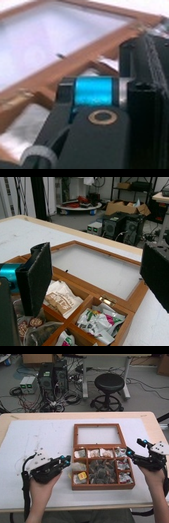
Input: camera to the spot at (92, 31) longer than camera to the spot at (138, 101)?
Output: yes
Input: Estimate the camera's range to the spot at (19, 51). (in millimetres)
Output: 418
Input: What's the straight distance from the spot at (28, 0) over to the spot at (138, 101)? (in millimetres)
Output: 481
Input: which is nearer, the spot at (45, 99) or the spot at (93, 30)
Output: spot at (45, 99)
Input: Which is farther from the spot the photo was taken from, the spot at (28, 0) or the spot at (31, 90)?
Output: spot at (28, 0)
